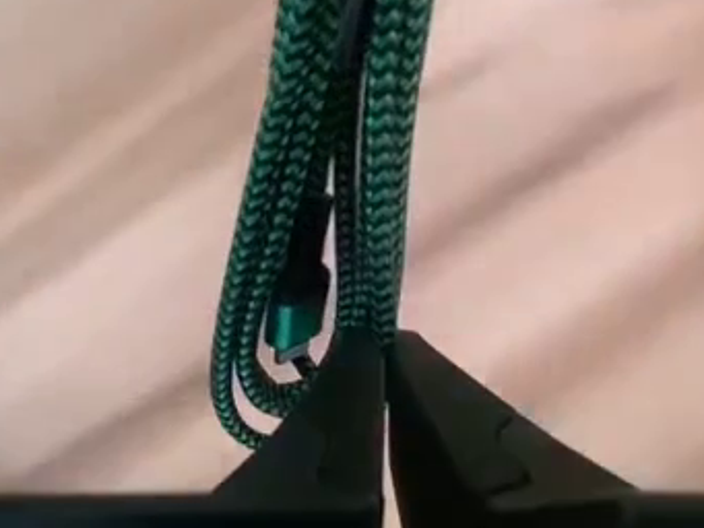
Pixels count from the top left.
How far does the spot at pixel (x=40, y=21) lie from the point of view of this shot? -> Roughly 160 millimetres
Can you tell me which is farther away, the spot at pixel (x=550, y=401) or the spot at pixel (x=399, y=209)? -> The spot at pixel (x=550, y=401)
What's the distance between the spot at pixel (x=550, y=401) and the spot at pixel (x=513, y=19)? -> Roughly 124 millimetres
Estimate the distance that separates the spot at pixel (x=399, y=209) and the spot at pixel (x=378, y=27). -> Roughly 27 millimetres
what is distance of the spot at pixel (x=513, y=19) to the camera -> Roughly 177 millimetres
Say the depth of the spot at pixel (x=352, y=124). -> Roughly 99 millimetres
